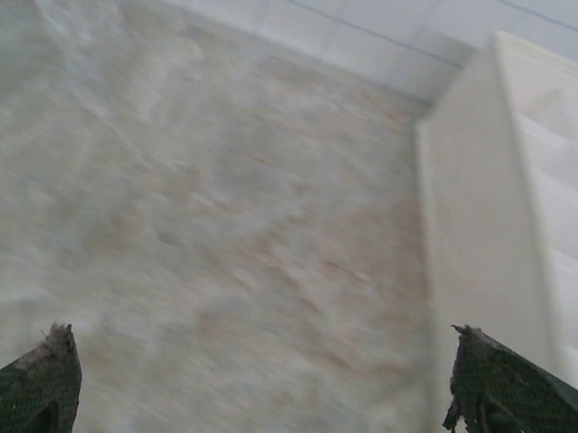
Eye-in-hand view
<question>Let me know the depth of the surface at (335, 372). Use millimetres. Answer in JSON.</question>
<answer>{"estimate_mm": 272}</answer>
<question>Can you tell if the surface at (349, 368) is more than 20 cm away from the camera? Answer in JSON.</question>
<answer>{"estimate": true}</answer>
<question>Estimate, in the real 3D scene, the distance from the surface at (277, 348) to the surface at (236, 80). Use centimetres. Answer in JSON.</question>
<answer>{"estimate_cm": 23.6}</answer>
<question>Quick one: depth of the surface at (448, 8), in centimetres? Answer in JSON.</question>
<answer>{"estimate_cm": 40.8}</answer>
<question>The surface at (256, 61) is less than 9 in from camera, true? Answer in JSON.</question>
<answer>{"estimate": false}</answer>
